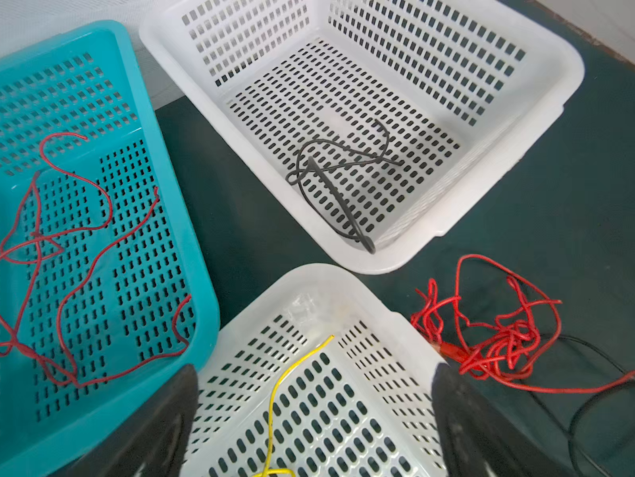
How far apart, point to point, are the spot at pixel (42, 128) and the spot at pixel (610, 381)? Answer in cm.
They're about 62.3 cm apart.
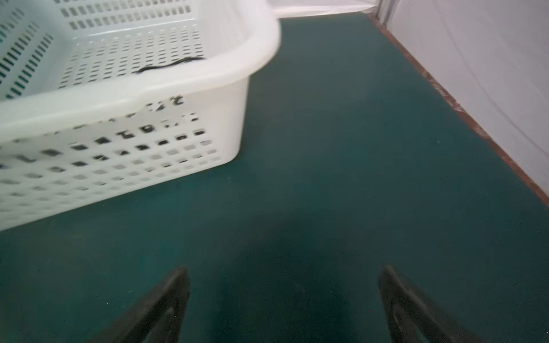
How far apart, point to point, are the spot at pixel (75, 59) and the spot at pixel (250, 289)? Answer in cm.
They're about 36.1 cm apart.
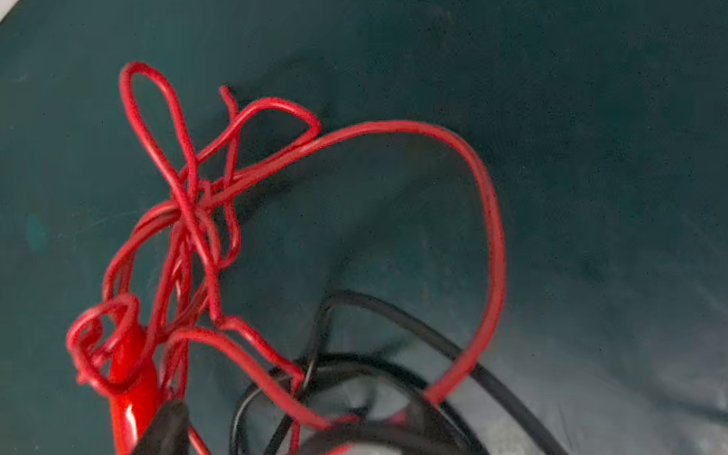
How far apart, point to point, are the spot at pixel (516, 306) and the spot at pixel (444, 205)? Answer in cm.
They're about 3.0 cm apart.
